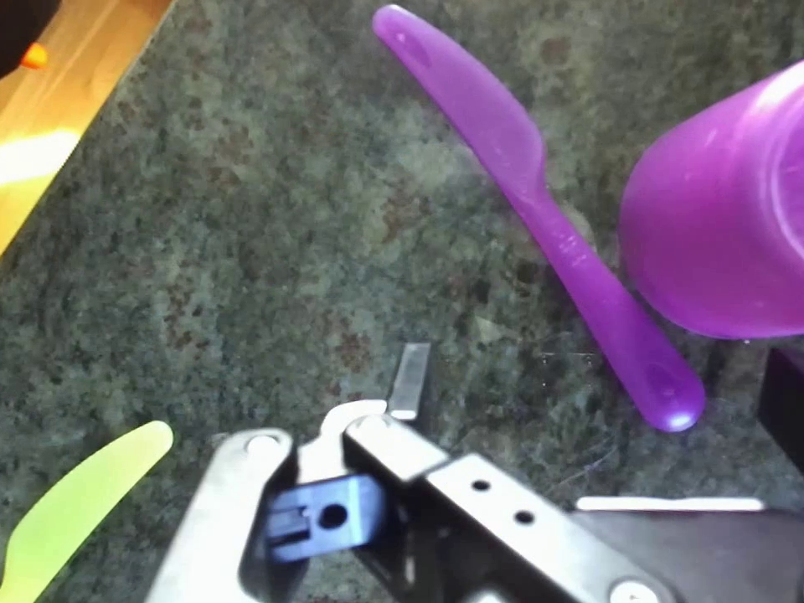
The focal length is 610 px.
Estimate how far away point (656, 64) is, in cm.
20.6
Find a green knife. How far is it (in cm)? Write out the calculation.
Pixel: (77, 512)
Endpoints: (50, 488), (95, 528)
Apparent span = sqrt((95 - 50)**2 + (528 - 488)**2) = 60 px
Real span ~ 2.2 cm
Distance = focal length * real span / apparent span = 610 * 2.2 / 60 = 22.4 cm
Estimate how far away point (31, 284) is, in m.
0.22
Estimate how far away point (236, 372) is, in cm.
21.7
